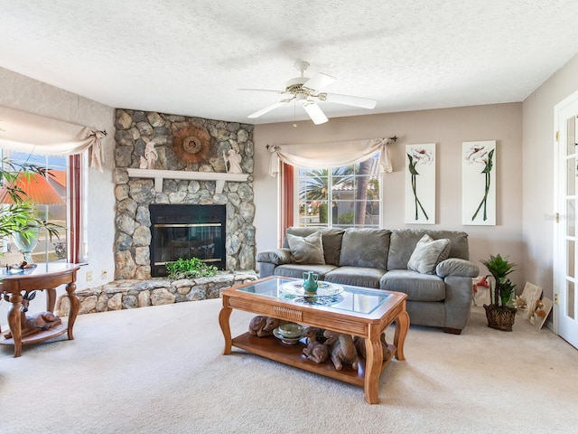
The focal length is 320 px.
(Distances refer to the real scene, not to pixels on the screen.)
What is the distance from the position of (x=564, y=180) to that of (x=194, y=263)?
413 centimetres

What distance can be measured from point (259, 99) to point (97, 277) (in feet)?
9.47

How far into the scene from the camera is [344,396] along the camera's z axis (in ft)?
6.45

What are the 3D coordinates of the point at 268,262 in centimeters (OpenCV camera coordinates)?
(-24, 53, 378)

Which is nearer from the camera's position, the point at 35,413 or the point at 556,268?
the point at 35,413

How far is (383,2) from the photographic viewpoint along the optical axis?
1.95 meters

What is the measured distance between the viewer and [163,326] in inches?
123

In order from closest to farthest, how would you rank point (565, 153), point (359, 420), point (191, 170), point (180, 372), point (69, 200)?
1. point (359, 420)
2. point (180, 372)
3. point (565, 153)
4. point (69, 200)
5. point (191, 170)

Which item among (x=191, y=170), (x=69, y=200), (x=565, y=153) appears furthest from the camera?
(x=191, y=170)

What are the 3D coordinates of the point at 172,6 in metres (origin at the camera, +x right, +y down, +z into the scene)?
(-0.72, -1.30, 2.01)

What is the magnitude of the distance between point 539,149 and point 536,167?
0.62 feet

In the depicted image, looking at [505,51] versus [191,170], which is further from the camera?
[191,170]

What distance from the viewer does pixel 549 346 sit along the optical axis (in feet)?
8.75

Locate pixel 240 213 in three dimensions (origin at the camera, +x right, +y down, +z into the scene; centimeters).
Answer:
(-71, -5, 478)

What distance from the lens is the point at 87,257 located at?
12.6ft

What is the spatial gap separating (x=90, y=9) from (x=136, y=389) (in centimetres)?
241

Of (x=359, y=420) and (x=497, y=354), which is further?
(x=497, y=354)

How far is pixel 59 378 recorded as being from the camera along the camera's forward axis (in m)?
2.18

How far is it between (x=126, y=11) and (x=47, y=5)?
48 cm

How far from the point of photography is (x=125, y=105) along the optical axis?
13.0ft

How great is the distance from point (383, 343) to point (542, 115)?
9.31 ft

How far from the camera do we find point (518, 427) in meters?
1.69

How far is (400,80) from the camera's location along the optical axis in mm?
3158
